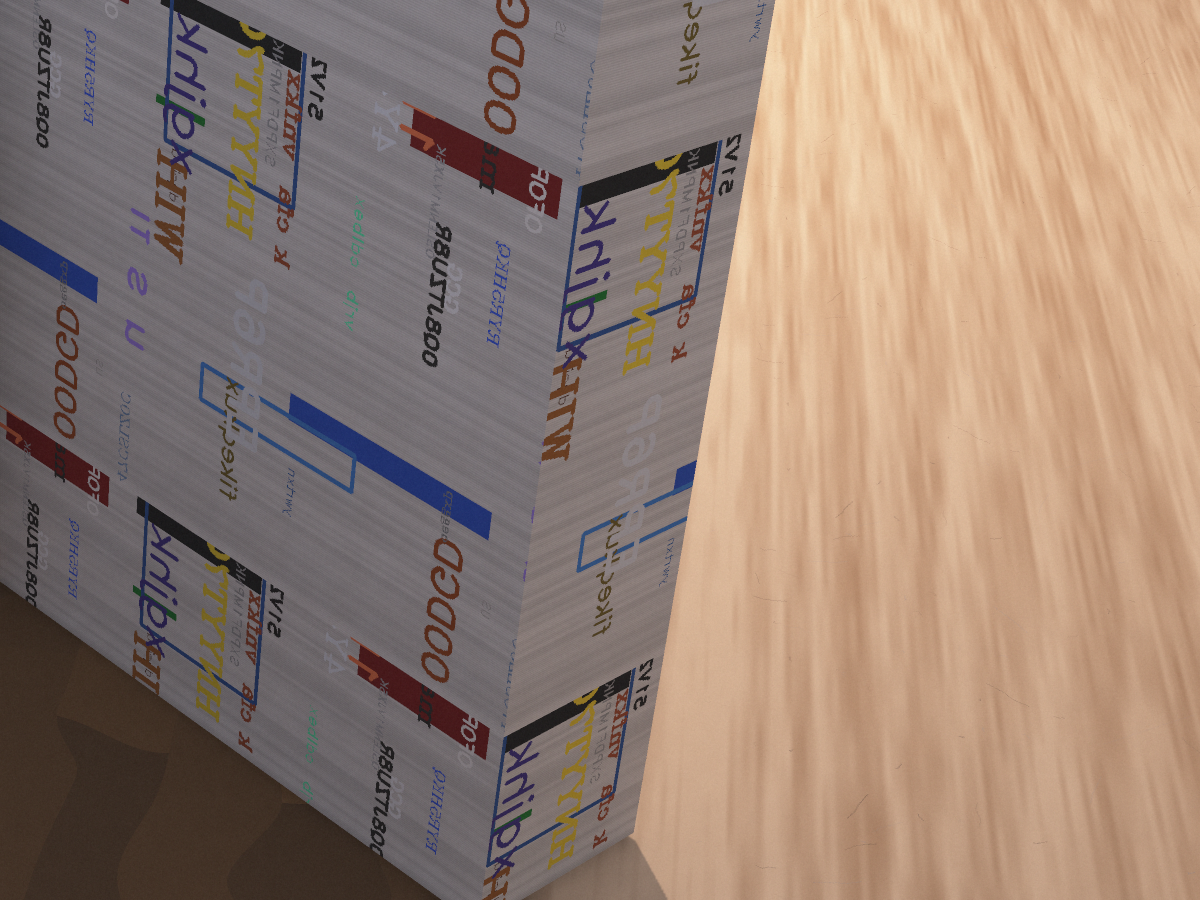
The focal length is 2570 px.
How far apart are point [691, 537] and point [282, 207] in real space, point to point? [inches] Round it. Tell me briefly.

Approximately 9 inches.

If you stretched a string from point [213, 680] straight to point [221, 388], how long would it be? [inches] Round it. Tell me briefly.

I'd say 3 inches.

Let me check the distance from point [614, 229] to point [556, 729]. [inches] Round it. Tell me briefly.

Looks like 5 inches.

